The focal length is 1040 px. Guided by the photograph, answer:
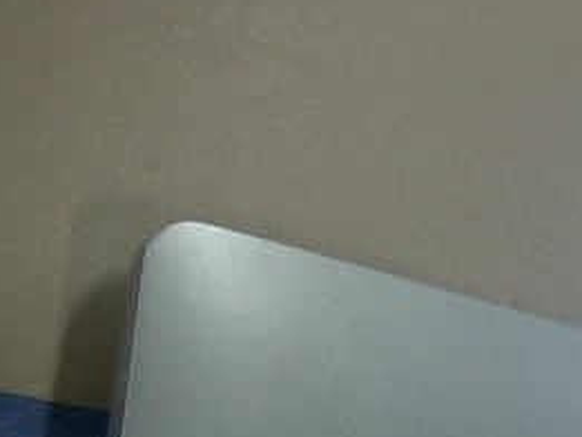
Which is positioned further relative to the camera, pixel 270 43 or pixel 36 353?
pixel 270 43

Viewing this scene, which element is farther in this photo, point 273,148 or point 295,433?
point 273,148

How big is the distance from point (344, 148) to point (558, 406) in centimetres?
7.2

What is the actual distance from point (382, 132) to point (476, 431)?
0.225 ft

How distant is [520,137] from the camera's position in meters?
0.260

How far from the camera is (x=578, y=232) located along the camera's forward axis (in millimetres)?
260

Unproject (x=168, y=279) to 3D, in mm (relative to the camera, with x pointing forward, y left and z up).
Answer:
(191, 23, -11)

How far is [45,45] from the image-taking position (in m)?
0.201

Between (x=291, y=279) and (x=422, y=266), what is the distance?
0.127 ft

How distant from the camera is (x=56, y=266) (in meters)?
0.188

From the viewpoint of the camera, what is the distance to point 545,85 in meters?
0.270

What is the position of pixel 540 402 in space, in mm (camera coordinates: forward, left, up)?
(229, -53, -39)

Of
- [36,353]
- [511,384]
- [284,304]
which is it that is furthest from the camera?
[511,384]

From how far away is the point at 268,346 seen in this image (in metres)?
0.198

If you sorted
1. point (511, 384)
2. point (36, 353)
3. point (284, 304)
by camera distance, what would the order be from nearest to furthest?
point (36, 353), point (284, 304), point (511, 384)

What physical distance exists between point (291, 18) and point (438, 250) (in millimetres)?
61

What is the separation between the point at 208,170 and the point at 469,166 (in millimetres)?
69

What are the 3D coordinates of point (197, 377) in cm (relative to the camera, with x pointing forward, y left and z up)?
(18.7, 1.7, -2.9)

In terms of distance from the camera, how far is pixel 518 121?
261 millimetres

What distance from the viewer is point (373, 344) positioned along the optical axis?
0.691ft

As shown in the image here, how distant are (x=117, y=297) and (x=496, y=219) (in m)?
0.098

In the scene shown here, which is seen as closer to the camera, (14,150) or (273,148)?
(14,150)

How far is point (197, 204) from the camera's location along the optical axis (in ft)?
0.681
